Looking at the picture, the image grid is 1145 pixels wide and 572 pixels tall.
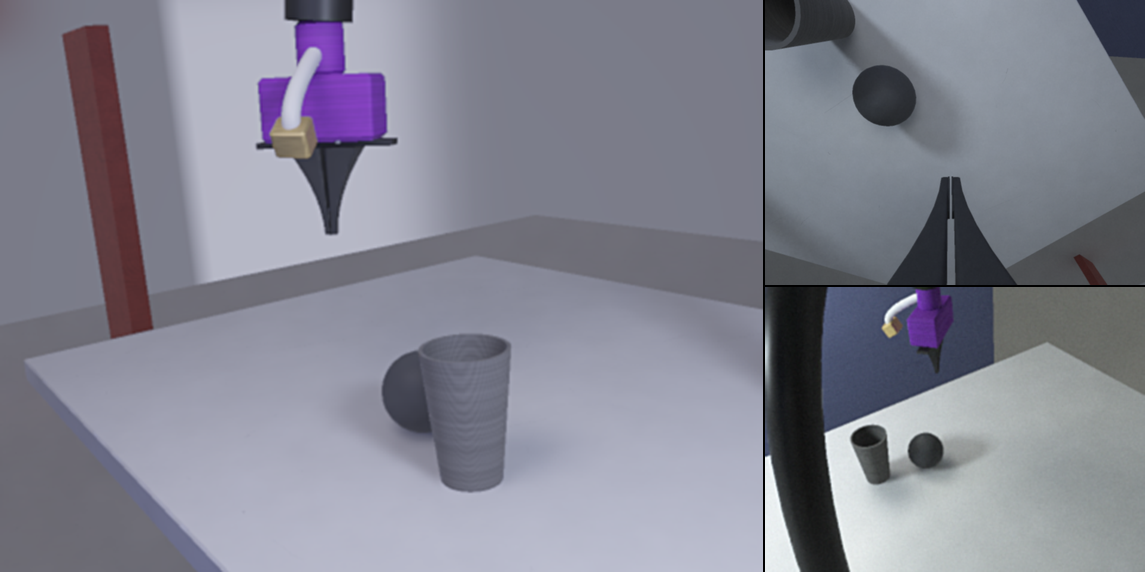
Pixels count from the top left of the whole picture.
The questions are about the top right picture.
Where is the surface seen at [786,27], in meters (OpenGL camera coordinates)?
(-0.161, 0.109, -0.163)

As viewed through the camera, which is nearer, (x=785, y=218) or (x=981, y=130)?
(x=981, y=130)

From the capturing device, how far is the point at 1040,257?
2.17 meters

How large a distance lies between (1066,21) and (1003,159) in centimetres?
21.8

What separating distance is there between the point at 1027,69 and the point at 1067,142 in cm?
15.7

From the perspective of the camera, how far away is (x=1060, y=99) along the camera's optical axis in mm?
268

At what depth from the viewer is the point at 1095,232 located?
196.4 centimetres

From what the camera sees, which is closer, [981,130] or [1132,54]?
[981,130]

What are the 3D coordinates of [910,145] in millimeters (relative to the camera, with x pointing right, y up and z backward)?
(-76, -6, -294)

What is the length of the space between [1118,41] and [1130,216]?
2.17m

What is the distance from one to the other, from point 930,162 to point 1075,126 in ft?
0.85

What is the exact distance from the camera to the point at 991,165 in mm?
324

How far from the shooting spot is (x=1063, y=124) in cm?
28.9

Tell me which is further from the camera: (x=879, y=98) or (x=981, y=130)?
(x=981, y=130)

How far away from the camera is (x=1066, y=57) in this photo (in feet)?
0.78

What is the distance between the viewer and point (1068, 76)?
0.25 m

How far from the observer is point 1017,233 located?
1.435 ft
